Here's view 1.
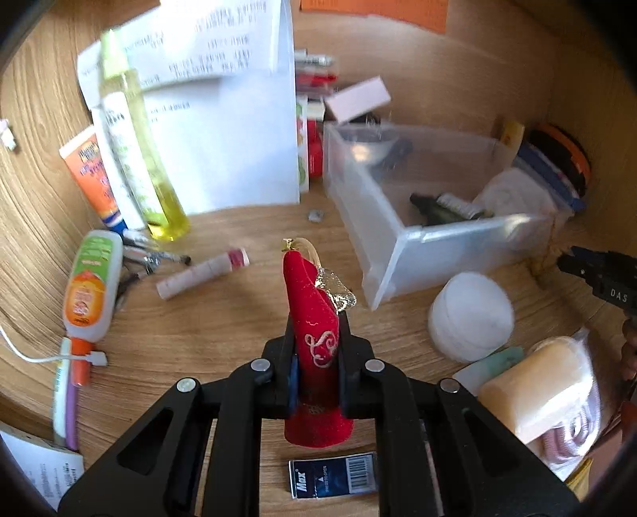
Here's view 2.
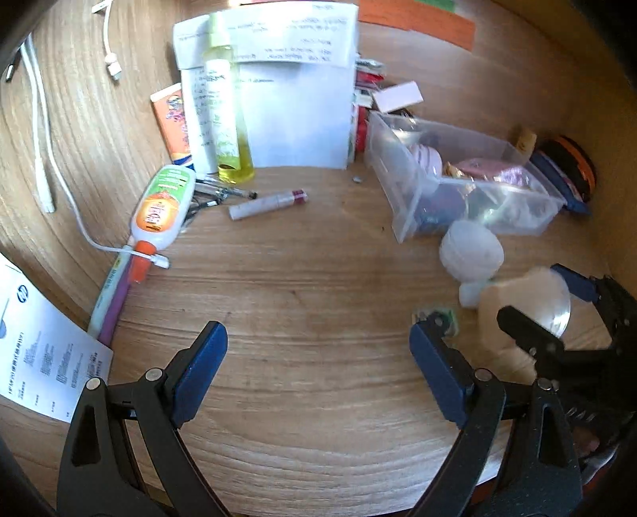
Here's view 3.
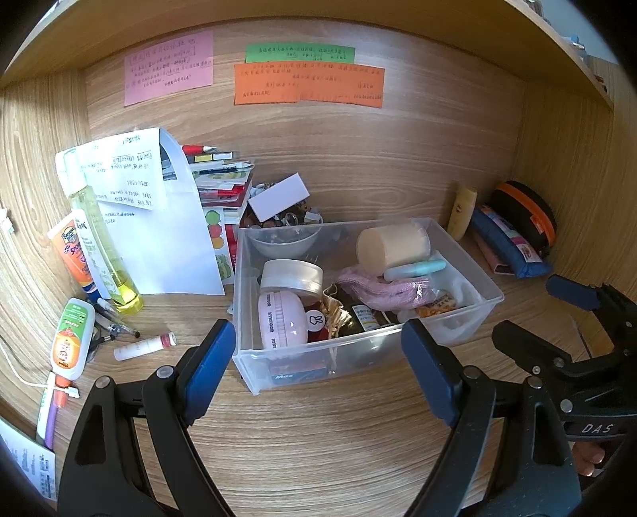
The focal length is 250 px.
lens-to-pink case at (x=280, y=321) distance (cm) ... 19.2
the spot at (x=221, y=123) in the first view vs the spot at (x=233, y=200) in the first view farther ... spot at (x=233, y=200) in the first view
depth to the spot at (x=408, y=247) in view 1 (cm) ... 12.3
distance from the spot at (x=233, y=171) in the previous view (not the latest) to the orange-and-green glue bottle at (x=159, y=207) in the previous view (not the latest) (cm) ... 10.2
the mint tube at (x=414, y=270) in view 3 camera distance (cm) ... 23.4
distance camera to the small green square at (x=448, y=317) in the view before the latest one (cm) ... 16.4
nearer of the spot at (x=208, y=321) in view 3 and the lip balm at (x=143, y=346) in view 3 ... lip balm at (x=143, y=346) in view 3
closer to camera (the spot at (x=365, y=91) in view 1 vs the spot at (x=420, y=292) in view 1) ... spot at (x=420, y=292) in view 1
